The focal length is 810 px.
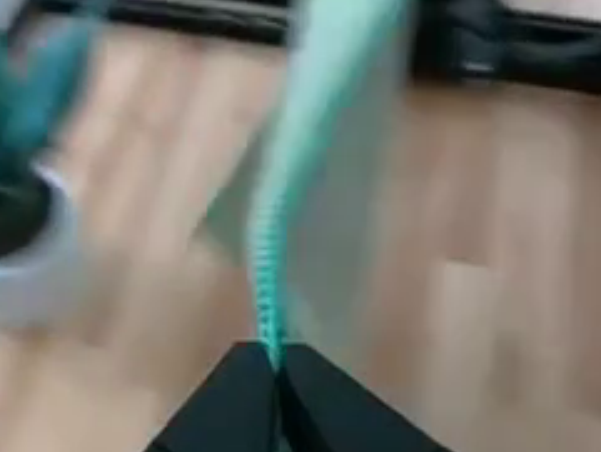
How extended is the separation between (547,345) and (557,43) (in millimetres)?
301

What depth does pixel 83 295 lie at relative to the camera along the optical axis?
0.589 meters

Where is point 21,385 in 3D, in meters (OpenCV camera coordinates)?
(-0.196, 0.111, 0.544)

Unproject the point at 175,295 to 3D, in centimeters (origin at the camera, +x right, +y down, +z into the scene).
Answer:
(-9.4, 5.2, 59.4)

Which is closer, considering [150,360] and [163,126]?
[150,360]

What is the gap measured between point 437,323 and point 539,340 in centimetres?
7.1

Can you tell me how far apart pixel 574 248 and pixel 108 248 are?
1.171ft

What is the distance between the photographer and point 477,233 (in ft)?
2.107

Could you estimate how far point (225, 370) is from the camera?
9.2 cm

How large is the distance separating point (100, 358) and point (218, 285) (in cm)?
10.2

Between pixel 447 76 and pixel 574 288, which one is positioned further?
pixel 447 76

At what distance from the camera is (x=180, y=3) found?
773 mm

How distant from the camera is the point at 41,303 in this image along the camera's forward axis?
0.555 metres

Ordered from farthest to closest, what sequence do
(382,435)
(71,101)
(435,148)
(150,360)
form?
(435,148)
(150,360)
(71,101)
(382,435)

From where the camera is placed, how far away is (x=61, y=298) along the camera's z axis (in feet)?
1.865

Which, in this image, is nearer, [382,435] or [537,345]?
[382,435]

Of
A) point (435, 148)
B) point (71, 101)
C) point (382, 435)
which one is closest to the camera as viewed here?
point (382, 435)

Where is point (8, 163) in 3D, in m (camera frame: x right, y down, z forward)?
(-0.182, -0.039, 0.487)

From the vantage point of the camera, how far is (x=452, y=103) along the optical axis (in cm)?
72.3

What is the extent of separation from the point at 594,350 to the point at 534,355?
4.3 centimetres

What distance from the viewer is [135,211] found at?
0.639m

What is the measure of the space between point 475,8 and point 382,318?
29.2cm

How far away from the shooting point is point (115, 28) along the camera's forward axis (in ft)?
2.517
